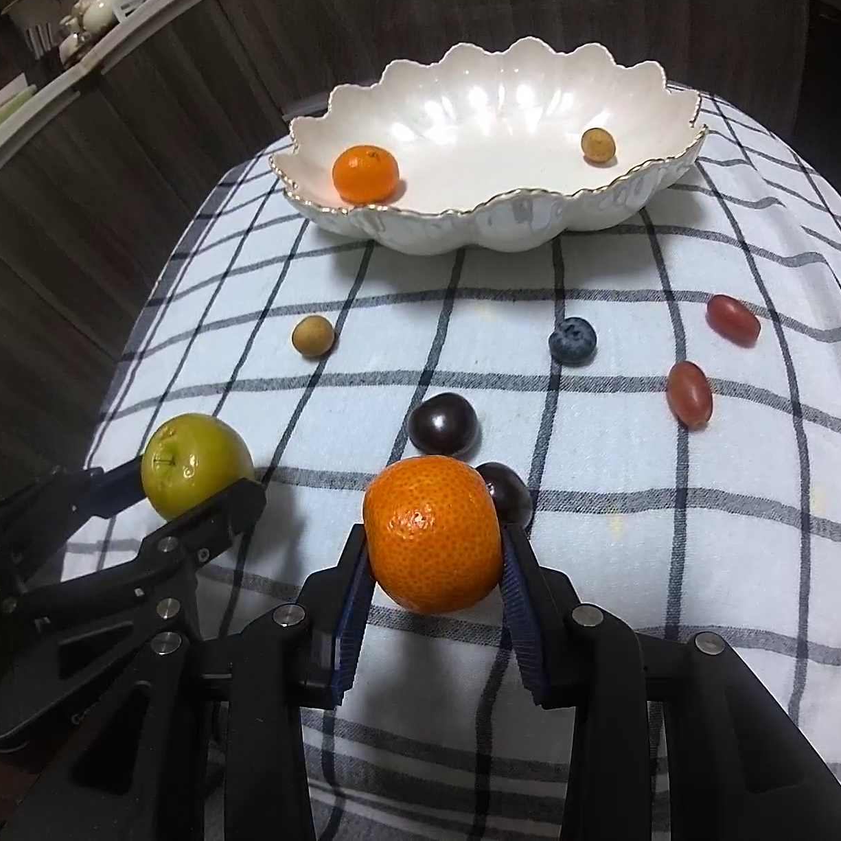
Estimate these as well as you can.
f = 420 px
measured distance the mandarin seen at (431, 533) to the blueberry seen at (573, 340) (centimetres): 11.8
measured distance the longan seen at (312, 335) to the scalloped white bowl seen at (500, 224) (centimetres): 11.1
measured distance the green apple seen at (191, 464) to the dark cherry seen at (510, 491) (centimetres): 11.7
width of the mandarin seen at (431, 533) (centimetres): 3.4
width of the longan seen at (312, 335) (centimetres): 2.4
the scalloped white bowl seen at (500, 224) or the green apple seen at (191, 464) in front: green apple
